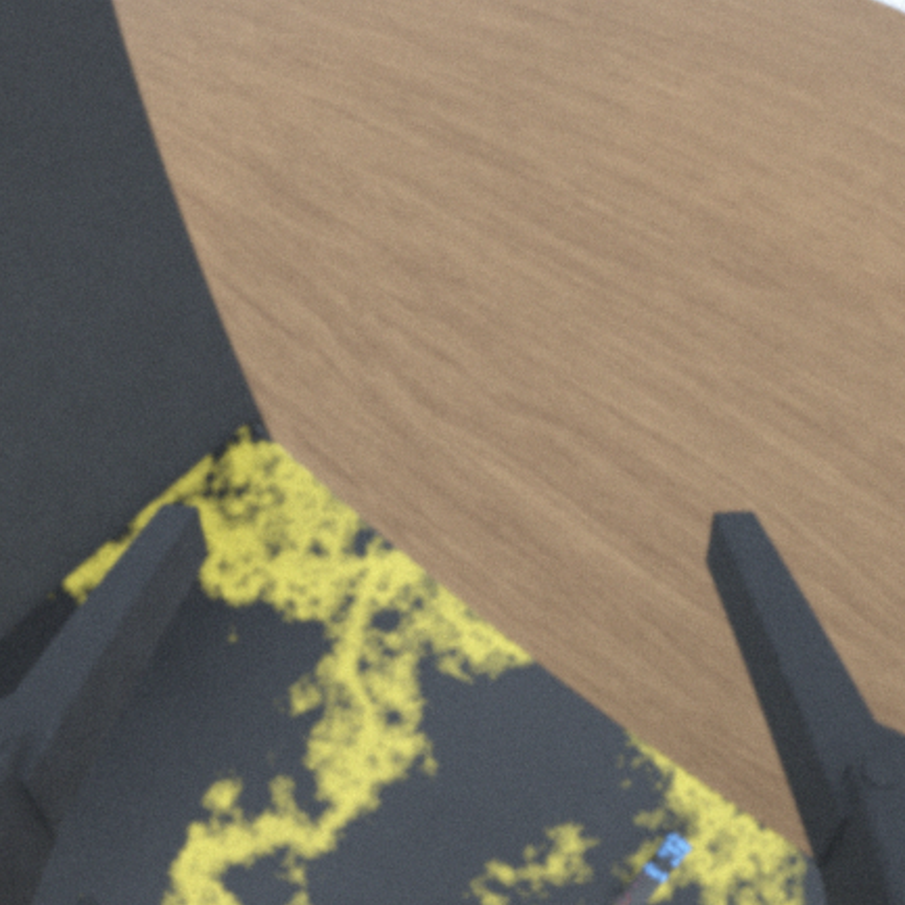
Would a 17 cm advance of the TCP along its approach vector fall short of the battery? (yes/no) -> no
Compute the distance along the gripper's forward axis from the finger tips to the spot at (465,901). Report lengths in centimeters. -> approx. 9.1 cm
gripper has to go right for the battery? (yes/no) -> yes
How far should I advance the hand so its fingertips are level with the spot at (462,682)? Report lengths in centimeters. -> approx. 20.1 cm
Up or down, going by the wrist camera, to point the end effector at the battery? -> down
